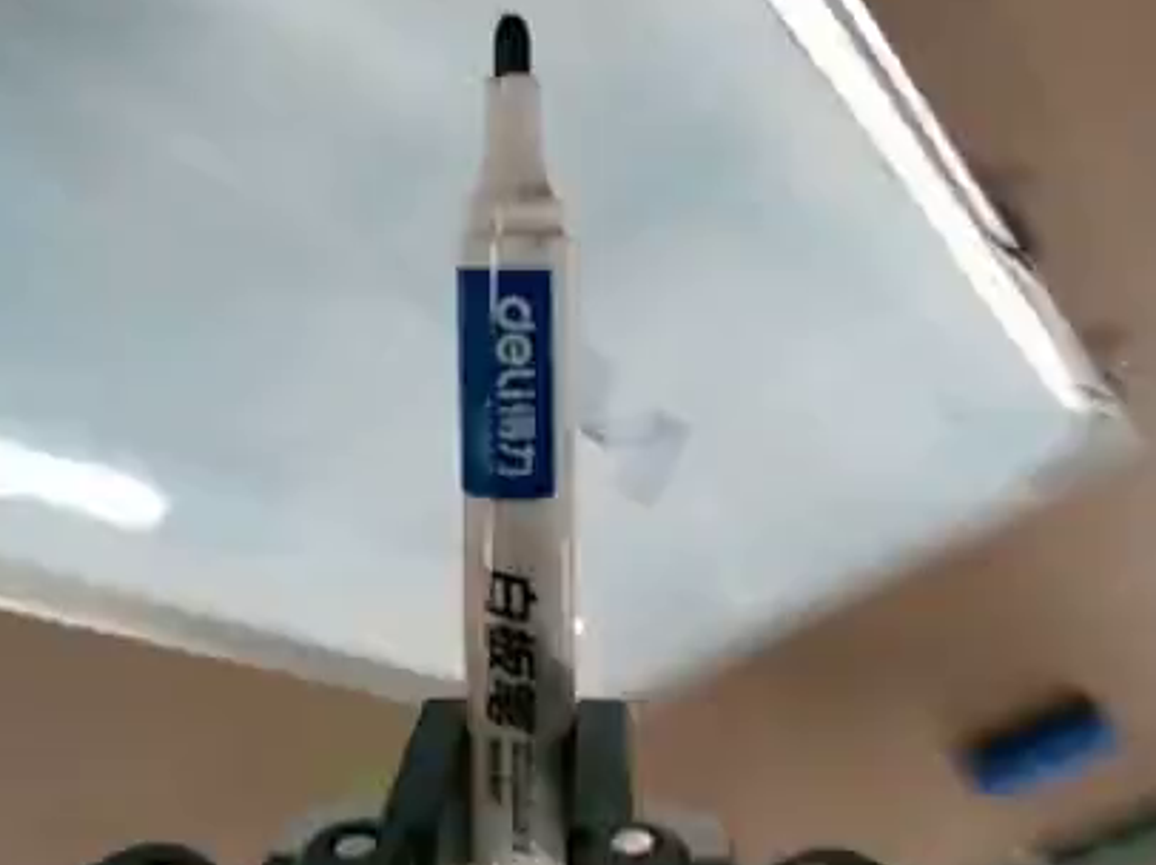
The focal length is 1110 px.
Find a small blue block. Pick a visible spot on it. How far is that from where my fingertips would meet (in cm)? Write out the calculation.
Where the fingertips would meet: at (527, 757), depth ~ 15.6 cm
Small blue block: at (1032, 746), depth ~ 73.2 cm
Forward = object depth - fingertip depth = 73.2 - 15.6 = 57.6 cm
Right of the fingertips ~ 30.5 cm
Down from the fingertips ~ 18.1 cm
Straight-line distance = sqrt(forward**2 + right**2 + down**2) = sqrt(57.6**2 + 30.5**2 + 18.1**2) = 67.6 cm
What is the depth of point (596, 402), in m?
0.323
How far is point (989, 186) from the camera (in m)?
0.297
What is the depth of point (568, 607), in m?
0.136
